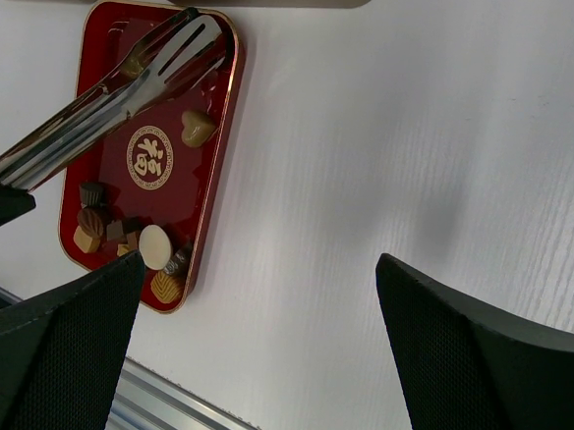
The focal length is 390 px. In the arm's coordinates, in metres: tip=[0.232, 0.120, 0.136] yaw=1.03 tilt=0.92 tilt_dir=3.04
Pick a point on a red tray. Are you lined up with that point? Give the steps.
Red tray: at (178, 206)
Where the gripper would land if lowered vertically: (352, 230)
Error right in the image: about -0.147 m
Error up in the image: about 0.011 m
Image right, in the arm's axes = (cos(yaw), sin(yaw)) = (cos(1.03), sin(1.03)) = (0.515, 0.857)
Image up, in the arm's axes = (-sin(yaw), cos(yaw)) = (-0.857, 0.515)
Move = error right * image right + error up * image up = -0.147 * (0.515, 0.857) + 0.011 * (-0.857, 0.515) = (-0.085, -0.120) m
Target = tip + move = (0.232, 0.120) + (-0.085, -0.120) = (0.147, 0.000) m
Length of the move = sqrt((-0.085)^2 + (-0.120)^2) = 0.147 m
Lined up (within 0.02 m)? 0.147 >= 0.02, so no
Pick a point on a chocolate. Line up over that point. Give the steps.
Chocolate: at (167, 288)
Where the gripper would land if lowered vertically: (352, 230)
Error right in the image: about -0.148 m
Error up in the image: about -0.056 m
Image right, in the arm's axes = (cos(yaw), sin(yaw)) = (cos(1.03), sin(1.03)) = (0.515, 0.857)
Image up, in the arm's axes = (-sin(yaw), cos(yaw)) = (-0.857, 0.515)
Move = error right * image right + error up * image up = -0.148 * (0.515, 0.857) + (-0.056) * (-0.857, 0.515) = (-0.028, -0.156) m
Target = tip + move = (0.232, 0.120) + (-0.028, -0.156) = (0.204, -0.036) m
Length of the move = sqrt((-0.028)^2 + (-0.156)^2) = 0.158 m
Lined up already (within 0.02 m)? 0.158 >= 0.02, so no
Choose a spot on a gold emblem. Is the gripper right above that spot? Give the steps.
Gold emblem: at (149, 150)
Where the gripper would land if lowered vertically: (352, 230)
Error right in the image: about -0.179 m
Error up in the image: about 0.058 m
Image right, in the arm's axes = (cos(yaw), sin(yaw)) = (cos(1.03), sin(1.03)) = (0.515, 0.857)
Image up, in the arm's axes = (-sin(yaw), cos(yaw)) = (-0.857, 0.515)
Move = error right * image right + error up * image up = -0.179 * (0.515, 0.857) + 0.058 * (-0.857, 0.515) = (-0.142, -0.124) m
Target = tip + move = (0.232, 0.120) + (-0.142, -0.124) = (0.090, -0.004) m
Length of the move = sqrt((-0.142)^2 + (-0.124)^2) = 0.189 m
Lined up (within 0.02 m)? 0.189 >= 0.02, so no
